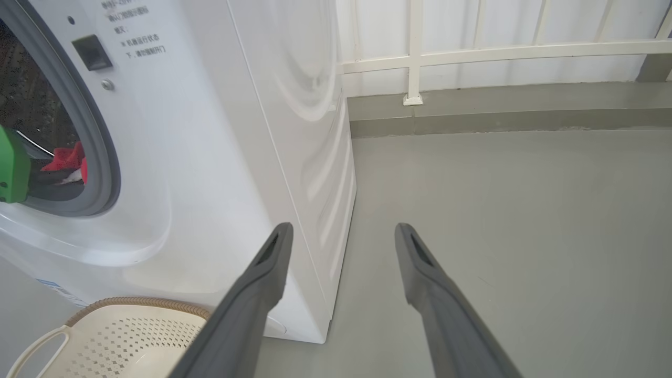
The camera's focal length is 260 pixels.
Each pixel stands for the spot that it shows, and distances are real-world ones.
Work out how far pixel (540, 246) is from pixel (443, 97). Tell me briefly.
=> Looks like 75.1 cm.
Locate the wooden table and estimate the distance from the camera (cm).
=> I don't see a wooden table.
